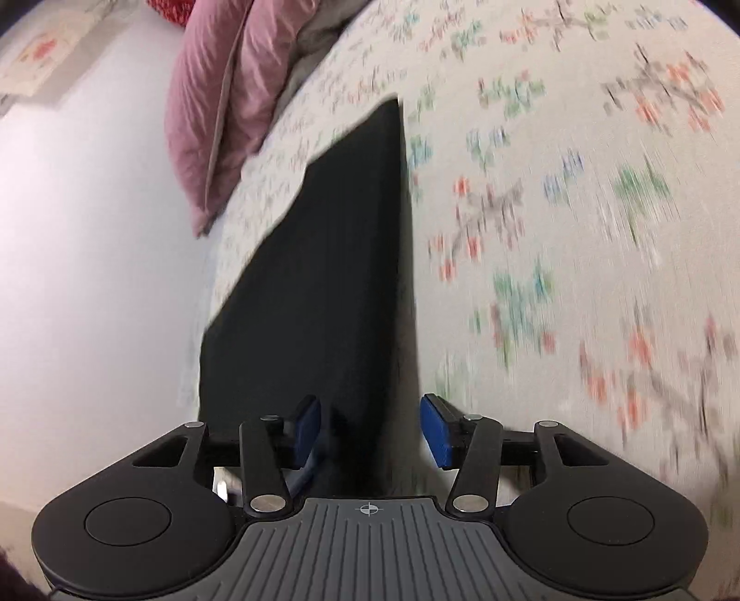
Does pixel column 395, row 427 appear deeper in the image than pixel column 582, row 255?
Yes.
What's the distance to pixel column 571, row 209 from the camera position? Report lengths in millimetres. A rough figure will do. Leave out the unit.
108
Looking at this photo, what's the depth of pixel column 230, row 251? Report lengths in millimetres. A rough figure will do. Leave out the unit.
660
Which of pixel column 626, row 228 and pixel column 125, row 371 is at the greater distance from the camera?
pixel column 125, row 371
